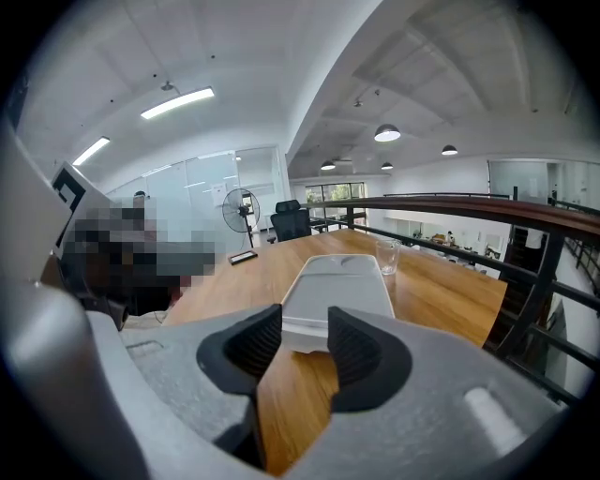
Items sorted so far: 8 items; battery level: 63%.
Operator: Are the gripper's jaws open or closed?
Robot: The jaws are open, with a gap between them.
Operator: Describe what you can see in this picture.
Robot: A gripper points at a pale, box-like object on a wooden table, with a clear glass, a standing fan, an office chair and a railing in a bright office with ceiling lights.
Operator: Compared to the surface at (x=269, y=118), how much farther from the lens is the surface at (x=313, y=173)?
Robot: Looks like 2.71 metres.
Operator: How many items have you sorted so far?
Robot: I have sorted 8 items so far.
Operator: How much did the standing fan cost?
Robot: Can't tell from the photo.
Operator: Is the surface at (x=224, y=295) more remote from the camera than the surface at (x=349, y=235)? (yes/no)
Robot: No
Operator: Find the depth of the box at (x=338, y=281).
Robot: It's 0.30 metres away.
